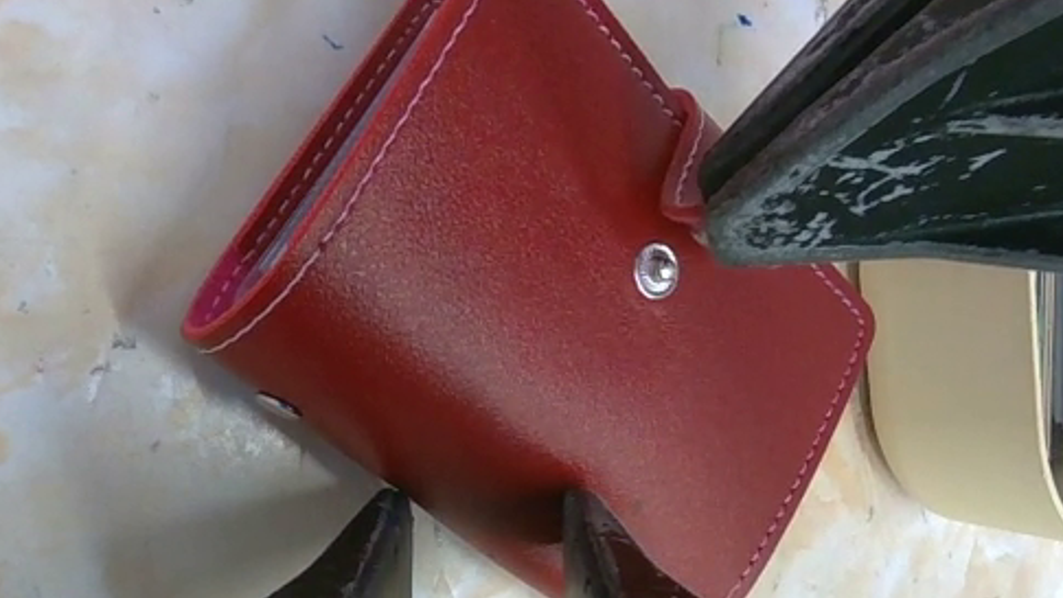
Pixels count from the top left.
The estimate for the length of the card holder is ten centimetres.
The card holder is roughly seven centimetres across.
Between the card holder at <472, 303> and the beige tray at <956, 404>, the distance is twelve centimetres.
